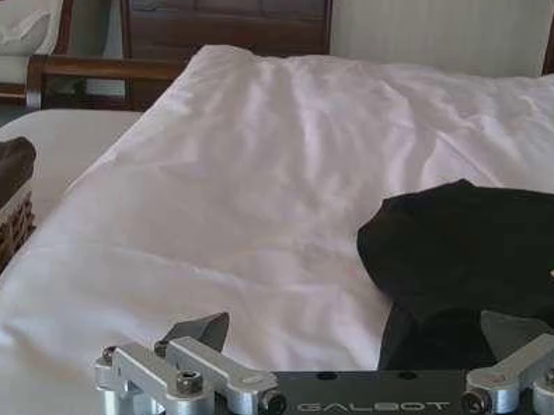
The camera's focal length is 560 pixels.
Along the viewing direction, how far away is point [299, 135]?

about 81.0cm

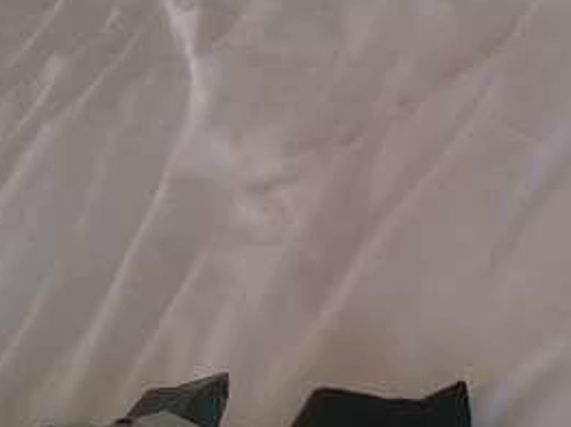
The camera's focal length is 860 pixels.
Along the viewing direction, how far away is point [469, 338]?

about 28.0cm

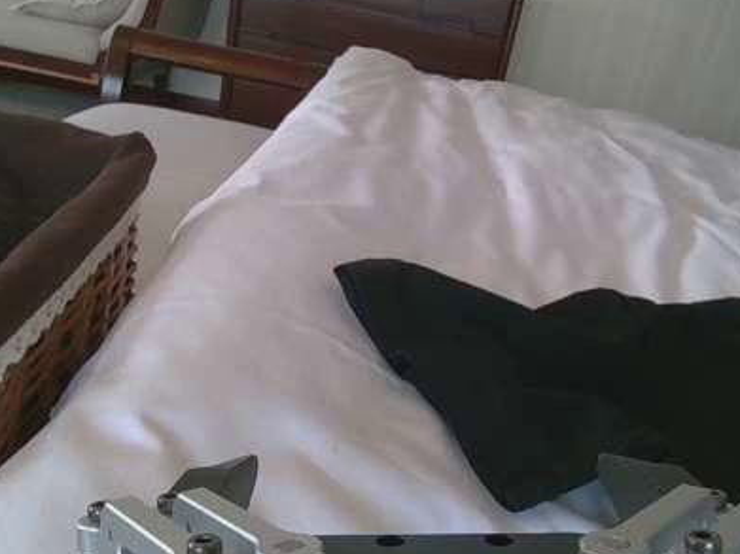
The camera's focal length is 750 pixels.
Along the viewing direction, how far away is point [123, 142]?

about 50.2cm

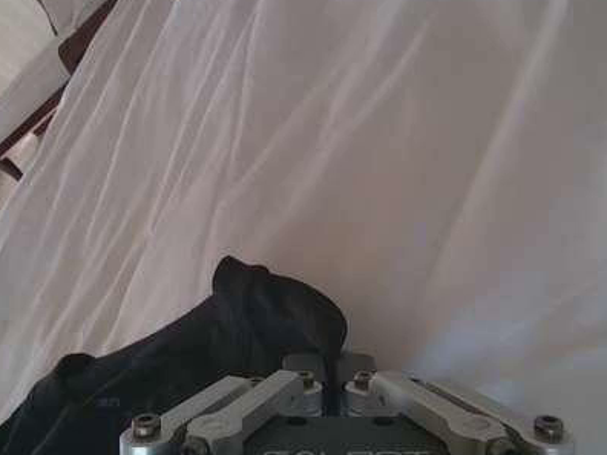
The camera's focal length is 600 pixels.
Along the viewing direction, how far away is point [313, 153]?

about 34.1cm

